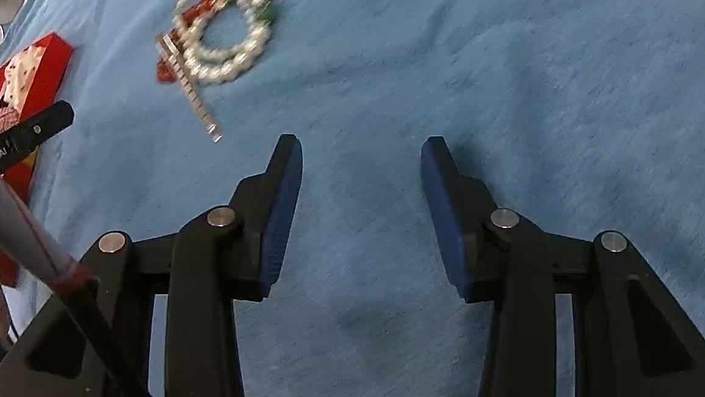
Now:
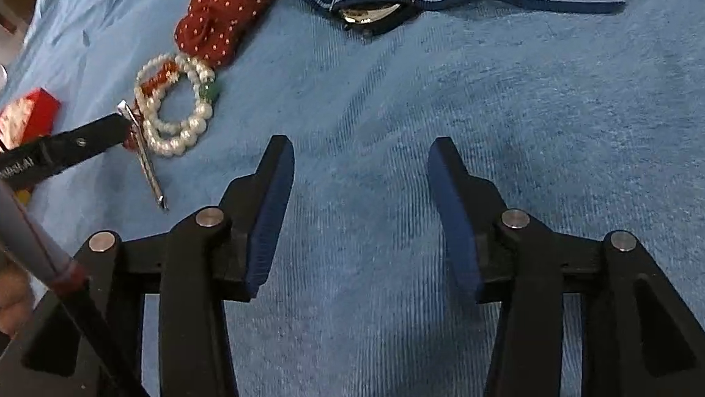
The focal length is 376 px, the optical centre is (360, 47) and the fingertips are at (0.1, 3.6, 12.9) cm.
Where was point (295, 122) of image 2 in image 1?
[372, 39]
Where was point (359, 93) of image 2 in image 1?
[439, 9]
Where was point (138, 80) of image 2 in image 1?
[178, 9]
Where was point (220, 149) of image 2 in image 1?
[283, 71]
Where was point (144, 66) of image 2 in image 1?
out of view
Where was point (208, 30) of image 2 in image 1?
out of view
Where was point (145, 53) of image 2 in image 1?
out of view
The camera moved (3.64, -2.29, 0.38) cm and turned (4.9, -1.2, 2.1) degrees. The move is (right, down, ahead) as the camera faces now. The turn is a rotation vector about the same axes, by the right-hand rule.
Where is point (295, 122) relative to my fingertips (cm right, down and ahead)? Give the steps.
Same point in image 1: (372, 39)
Lens distortion: small
With the camera's turn undone = (372, 39) rotated by (-4.9, 1.2, -2.1) degrees = (380, 71)
Disparity in x = 380 − 295 = 85 px
Pixels from centre = 380 − 360 = 20 px
Depth = (focal length × move right − pixels from centre × move ahead) / disparity = (376 × 3.64 − 20 × 0.38) / 85 = (1368.64 − 7.6) / 85 = 1361.04 / 85 = 16.0 cm
Right of the camera ≈ -2.9 cm
Down from the camera ≈ 3.3 cm
Offset = (right, down, depth) − fingertips = (-2.9, 3.3, 16.0) − (0.1, 3.6, 12.9) = (-3.0, -0.3, 3.1) cm
Is that point where the fingertips would close? no
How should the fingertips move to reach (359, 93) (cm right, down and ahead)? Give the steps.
Same point in image 1: (439, 9)
Lens distortion: small
With the camera's turn undone = (439, 9) rotated by (-4.9, 1.2, -2.1) degrees = (446, 38)
Disparity in x = 446 − 359 = 87 px
Pixels from centre = 446 − 360 = 86 px
Depth = (focal length × move right − pixels from centre × move ahead) / disparity = (376 × 3.64 − 86 × 0.38) / 87 = (1368.64 − 32.68) / 87 = 1335.96 / 87 = 15.4 cm
Right of the camera = (x − centre x) × depth / focal length = (359 − 360) × 15.4 / 376 = 0.0 cm
Down from the camera = (y − centre y) × depth / focal length = (93 − 47) × 15.4 / 376 = 1.9 cm
Offset = (right, down, depth) − fingertips = (0.0, 1.9, 15.4) − (0.1, 3.6, 12.9) = (-0.1, -1.7, 2.5) cm
Is that point where the fingertips would close? no
